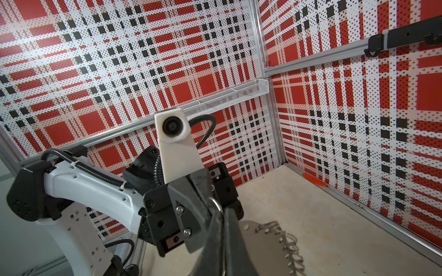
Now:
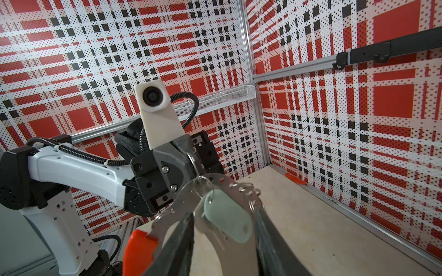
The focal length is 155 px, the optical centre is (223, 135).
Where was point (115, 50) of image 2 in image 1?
[121, 50]
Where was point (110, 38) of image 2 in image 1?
[115, 39]
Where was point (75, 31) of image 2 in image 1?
[81, 34]
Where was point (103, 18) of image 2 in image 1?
[108, 18]
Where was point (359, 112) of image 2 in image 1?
[397, 106]
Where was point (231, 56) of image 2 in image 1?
[241, 48]
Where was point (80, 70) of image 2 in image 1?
[89, 73]
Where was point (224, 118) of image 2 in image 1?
[235, 116]
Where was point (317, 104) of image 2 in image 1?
[341, 98]
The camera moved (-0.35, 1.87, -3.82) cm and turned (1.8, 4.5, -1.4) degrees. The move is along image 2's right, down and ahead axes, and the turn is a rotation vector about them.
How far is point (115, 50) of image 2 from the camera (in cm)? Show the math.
In image 1: (121, 50)
Lens distortion: small, but non-square pixels can throw off triangulation
Estimated depth ≈ 60.3 cm
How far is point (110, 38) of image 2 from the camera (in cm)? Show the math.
In image 1: (115, 39)
Lens distortion: small, but non-square pixels can throw off triangulation
Estimated depth ≈ 59.1 cm
